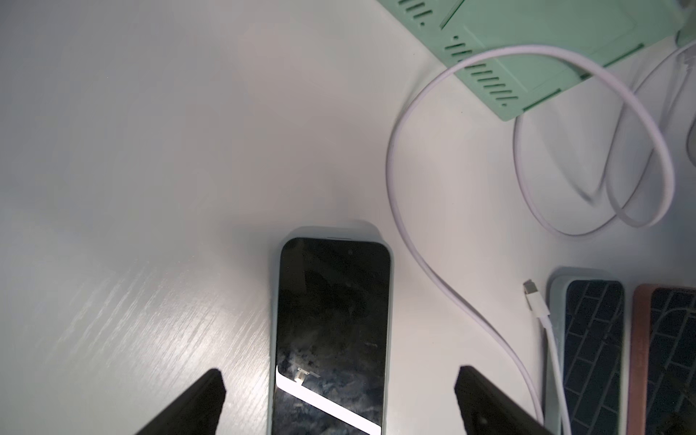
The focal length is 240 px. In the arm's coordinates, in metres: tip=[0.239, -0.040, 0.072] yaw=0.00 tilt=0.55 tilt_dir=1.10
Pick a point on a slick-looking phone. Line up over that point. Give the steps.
Slick-looking phone: pixel (334, 301)
Spot straight below the gripper: (317, 324)
Offset right in the picture ~ 0.011 m
Offset up in the picture ~ 0.012 m
Picture right, in the arm's axes = (cos(yaw), sin(yaw)) = (cos(0.00), sin(0.00)) = (1.000, 0.000)
Picture up, in the arm's axes = (-sin(yaw), cos(yaw)) = (0.000, 1.000)
Move = offset right * picture right + offset up * picture up = 0.011 * (1.000, 0.000) + 0.012 * (0.000, 1.000) = (0.011, 0.012) m
Goal = tip + move = (0.239, -0.040) + (0.011, 0.012) = (0.250, -0.028) m
Length of the move = sqrt(0.011**2 + 0.012**2) = 0.016 m
Lined up already (within 0.02 m)? 0.016 < 0.02, so yes
